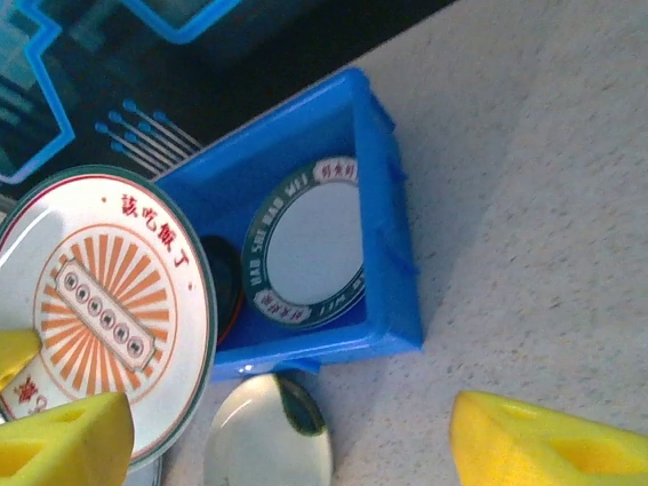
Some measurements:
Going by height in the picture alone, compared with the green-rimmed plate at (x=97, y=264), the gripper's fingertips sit lower.
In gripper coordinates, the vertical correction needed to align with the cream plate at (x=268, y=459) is 28.1cm down.
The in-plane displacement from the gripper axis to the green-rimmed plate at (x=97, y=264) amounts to 11.8cm to the left and 6.0cm down.
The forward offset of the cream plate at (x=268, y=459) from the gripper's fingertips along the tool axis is 21.3cm.
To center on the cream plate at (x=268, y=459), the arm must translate left.
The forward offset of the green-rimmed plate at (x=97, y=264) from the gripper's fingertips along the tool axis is 17.7cm.
